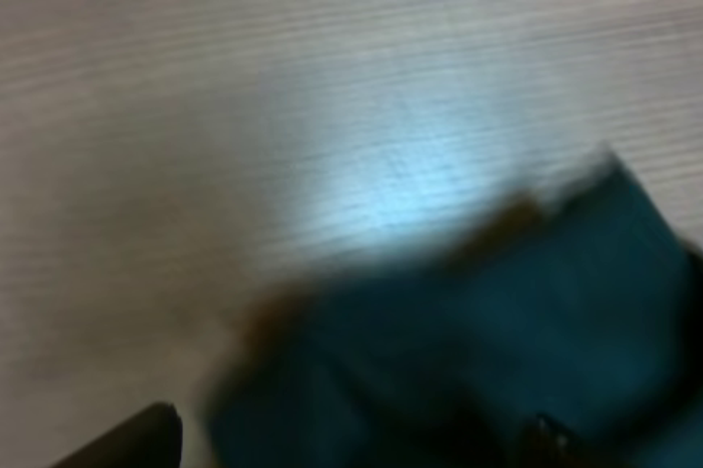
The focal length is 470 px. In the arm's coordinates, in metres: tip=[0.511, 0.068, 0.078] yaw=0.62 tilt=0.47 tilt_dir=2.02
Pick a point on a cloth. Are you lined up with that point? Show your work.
Cloth: at (597, 332)
Spot straight below the gripper: (331, 353)
Gap right in the picture ≈ 0.104 m
Gap up in the picture ≈ 0.008 m
Picture right, in the arm's axes = (cos(yaw), sin(yaw)) = (cos(0.62), sin(0.62)) = (0.814, 0.581)
Picture up, in the arm's axes = (-sin(yaw), cos(yaw)) = (-0.581, 0.814)
Move = gap right × picture right + gap up × picture up = 0.104 × (0.814, 0.581) + 0.008 × (-0.581, 0.814) = (0.080, 0.067) m
Target = tip + move = (0.511, 0.068) + (0.080, 0.067) = (0.591, 0.135) m
Length of the move = √(0.080² + 0.067²) = 0.104 m
Lined up (within 0.02 m)? 0.104 ≥ 0.02, so no
